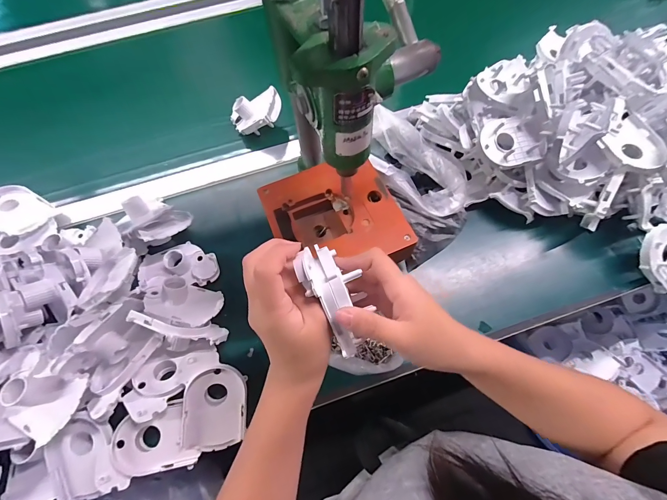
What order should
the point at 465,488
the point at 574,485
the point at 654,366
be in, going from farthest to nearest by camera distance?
the point at 654,366
the point at 465,488
the point at 574,485

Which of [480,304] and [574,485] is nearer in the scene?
[574,485]

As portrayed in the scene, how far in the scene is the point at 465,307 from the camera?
40.1 centimetres

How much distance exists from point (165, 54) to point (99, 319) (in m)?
0.96

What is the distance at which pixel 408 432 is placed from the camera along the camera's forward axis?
43.9 centimetres

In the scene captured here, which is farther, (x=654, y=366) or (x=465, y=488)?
(x=654, y=366)

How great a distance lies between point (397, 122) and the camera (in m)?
0.48

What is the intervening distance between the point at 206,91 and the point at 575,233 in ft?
3.69

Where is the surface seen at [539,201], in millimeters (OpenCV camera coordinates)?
(264, -63, 404)

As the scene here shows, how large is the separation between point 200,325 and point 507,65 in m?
0.58

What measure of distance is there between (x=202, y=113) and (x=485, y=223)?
1.04 meters

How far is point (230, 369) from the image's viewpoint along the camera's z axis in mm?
345

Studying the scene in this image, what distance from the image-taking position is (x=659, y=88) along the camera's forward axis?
1.406 ft

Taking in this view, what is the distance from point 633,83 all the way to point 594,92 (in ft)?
0.17

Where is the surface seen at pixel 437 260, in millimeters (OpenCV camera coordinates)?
(140, 14, 424)

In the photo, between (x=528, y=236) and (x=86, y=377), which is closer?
(x=86, y=377)

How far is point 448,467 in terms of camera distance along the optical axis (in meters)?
0.28

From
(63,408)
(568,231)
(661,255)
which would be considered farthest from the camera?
(568,231)

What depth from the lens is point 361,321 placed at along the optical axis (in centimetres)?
23.8

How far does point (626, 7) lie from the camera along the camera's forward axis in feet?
2.18

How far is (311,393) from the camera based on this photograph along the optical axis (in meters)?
0.26

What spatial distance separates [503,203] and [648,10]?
2.124 feet

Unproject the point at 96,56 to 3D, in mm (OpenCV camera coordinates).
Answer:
(-672, -549, 891)
